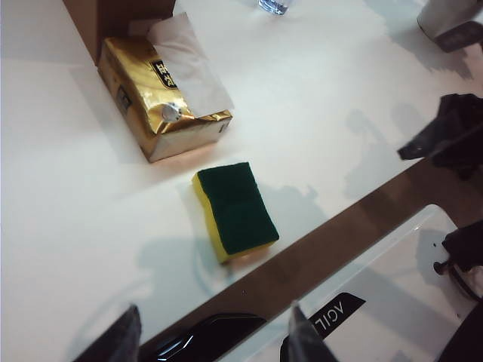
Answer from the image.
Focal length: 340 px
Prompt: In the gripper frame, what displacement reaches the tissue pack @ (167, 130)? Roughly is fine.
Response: You'd move 8 centimeters left, 5 centimeters down and 28 centimeters forward.

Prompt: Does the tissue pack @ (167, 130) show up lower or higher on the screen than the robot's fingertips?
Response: In the image, the tissue pack @ (167, 130) appears higher than the robot's fingertips.

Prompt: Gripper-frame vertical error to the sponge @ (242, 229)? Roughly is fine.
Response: In the gripper's frame, the vertical correction needed to align with the sponge @ (242, 229) is 15 centimeters down.

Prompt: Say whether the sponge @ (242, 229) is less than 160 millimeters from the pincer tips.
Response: No.

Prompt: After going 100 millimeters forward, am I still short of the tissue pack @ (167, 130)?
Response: Yes.

